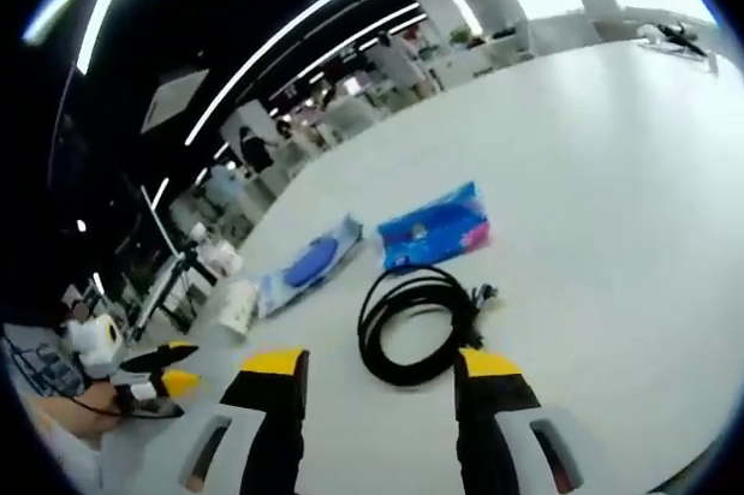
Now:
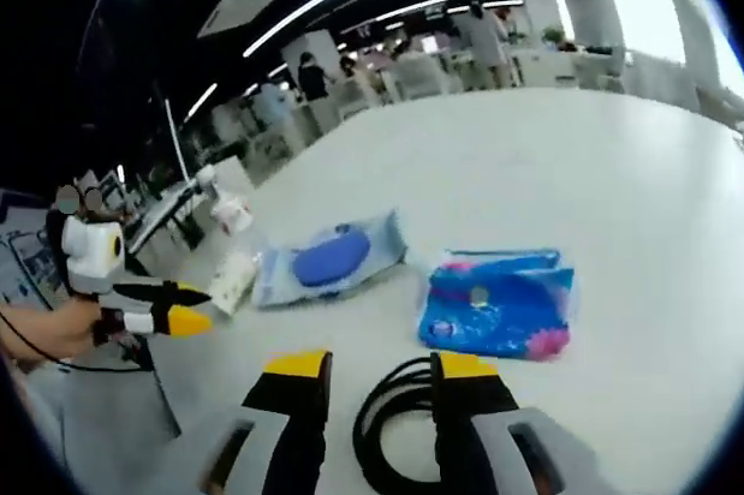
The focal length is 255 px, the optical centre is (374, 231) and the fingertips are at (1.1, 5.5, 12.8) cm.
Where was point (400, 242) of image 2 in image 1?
[356, 226]
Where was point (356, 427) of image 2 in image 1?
[360, 338]
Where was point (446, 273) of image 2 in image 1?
[390, 224]
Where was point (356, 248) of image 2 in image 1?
[328, 248]
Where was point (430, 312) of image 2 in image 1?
[389, 254]
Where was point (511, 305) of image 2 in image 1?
[442, 225]
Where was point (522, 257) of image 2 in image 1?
[444, 194]
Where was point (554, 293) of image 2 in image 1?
[468, 204]
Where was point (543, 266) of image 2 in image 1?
[460, 192]
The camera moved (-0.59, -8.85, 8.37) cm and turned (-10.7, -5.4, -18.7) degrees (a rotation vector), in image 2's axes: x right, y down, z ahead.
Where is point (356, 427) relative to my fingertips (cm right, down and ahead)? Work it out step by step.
Same point in image 1: (360, 338)
Lens distortion: too large to triangulate
Depth ≈ 15.2 cm
Right of the camera ≈ -1.4 cm
Down from the camera ≈ 15.0 cm
Offset = (right, down, depth) - fingertips = (-1.4, 15.0, 15.2) - (1.1, 5.5, 12.8) = (-2.5, 9.5, 2.4) cm
Between the fingers? no
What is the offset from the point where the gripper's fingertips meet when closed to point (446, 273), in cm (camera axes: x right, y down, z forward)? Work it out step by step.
Same point in image 1: (390, 224)
Lens distortion: small
With the camera's turn undone = (390, 224) rotated by (10.7, 5.4, 18.7) degrees = (424, 186)
Parallax in y = 186 - 273 = -87 px
Pixels from centre = 186 - 231 = -45 px
Depth = (focal length * move down - pixels from centre * move ahead) / parallax = (255 * (-8.85) - (-45) * 8.37) / (-87) = (-2256.75 - (-376.65)) / (-87) = -1880.1 / (-87) = 21.6 cm
Right of the camera ≈ 6.3 cm
Down from the camera ≈ 3.7 cm
Offset = (right, down, depth) - fingertips = (6.3, 3.7, 21.6) - (1.1, 5.5, 12.8) = (5.2, -1.8, 8.8) cm
Between the fingers? no
